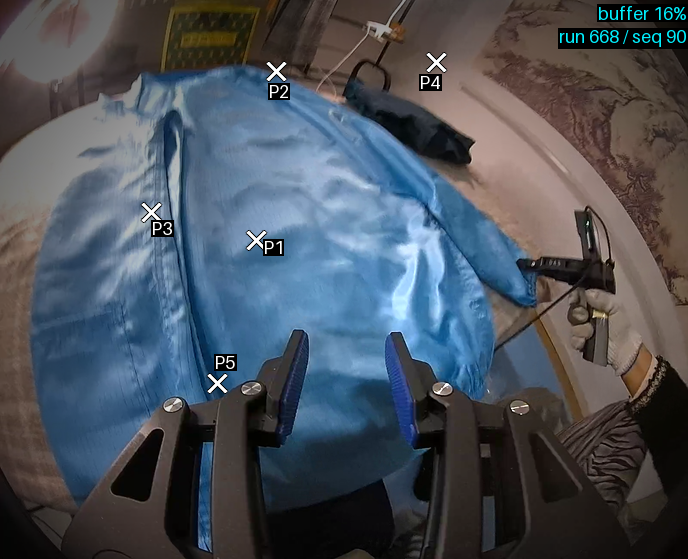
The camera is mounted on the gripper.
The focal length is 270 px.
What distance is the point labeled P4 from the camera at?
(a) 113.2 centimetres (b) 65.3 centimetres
a
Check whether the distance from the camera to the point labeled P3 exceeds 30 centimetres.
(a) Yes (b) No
b
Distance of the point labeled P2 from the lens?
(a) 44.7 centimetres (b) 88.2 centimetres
b
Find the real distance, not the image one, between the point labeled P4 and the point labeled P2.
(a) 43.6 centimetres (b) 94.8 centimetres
b
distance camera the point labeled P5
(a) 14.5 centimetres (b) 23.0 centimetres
a
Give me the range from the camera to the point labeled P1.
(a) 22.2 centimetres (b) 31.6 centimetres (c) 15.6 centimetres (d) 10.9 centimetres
a
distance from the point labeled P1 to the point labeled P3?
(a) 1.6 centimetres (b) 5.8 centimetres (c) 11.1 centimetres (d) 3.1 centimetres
c
